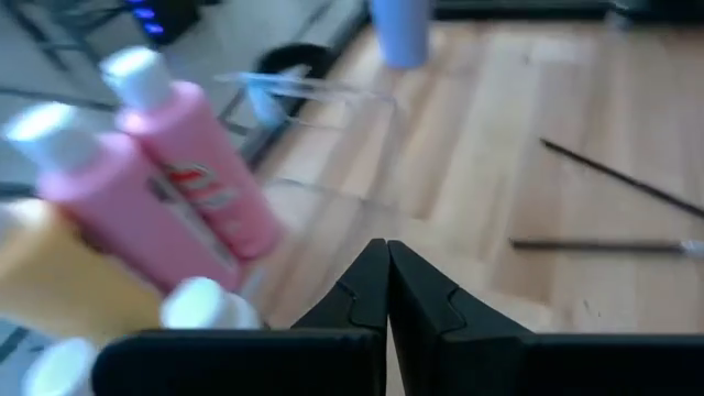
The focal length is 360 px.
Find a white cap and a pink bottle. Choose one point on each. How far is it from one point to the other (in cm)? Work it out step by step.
White cap: at (135, 72), depth ≈ 18.1 cm
Pink bottle: at (167, 119), depth ≈ 19.5 cm
Offset in the image plane ≈ 2.3 cm
Depth offset = 19.5 − 18.1 = 1.4 cm
Distance = √(offset in the image plane² + depth offset²) = √(2.3² + 1.4²) = 2.7 cm
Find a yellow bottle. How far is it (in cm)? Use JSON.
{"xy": [72, 295], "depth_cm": 17.0}
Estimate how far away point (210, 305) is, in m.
0.159
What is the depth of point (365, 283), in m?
0.075
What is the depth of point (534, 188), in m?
0.287
